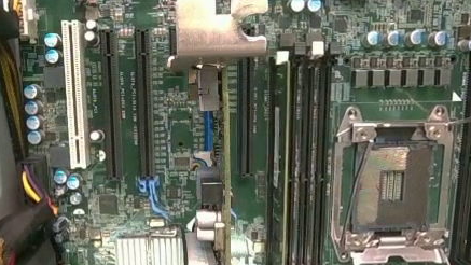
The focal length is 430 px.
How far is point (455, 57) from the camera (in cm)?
25.9
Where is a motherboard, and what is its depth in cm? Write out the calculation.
Pixel: (347, 138)
Opposite edges: (28, 137), (467, 150)
Size in pixels = sqrt((467 - 28)**2 + (150 - 137)**2) = 439 px
Actual size ~ 27.5 cm
Depth = focal length * actual size / size in pixels = 430 * 27.5 / 439 = 26.9 cm
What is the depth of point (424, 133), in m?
0.266
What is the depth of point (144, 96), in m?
0.255
